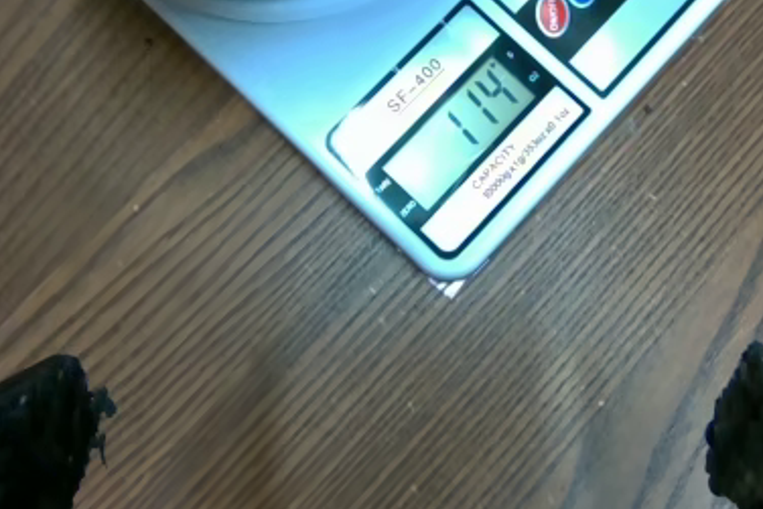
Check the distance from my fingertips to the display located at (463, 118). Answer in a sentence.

The straight-line distance between the gripper tips and the display located at (463, 118) is 12.7 centimeters.

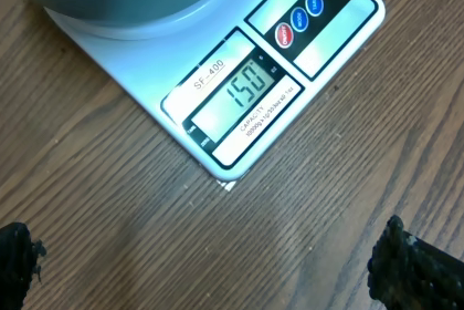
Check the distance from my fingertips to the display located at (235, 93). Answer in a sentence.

The straight-line distance between the gripper tips and the display located at (235, 93) is 12.6 centimeters.

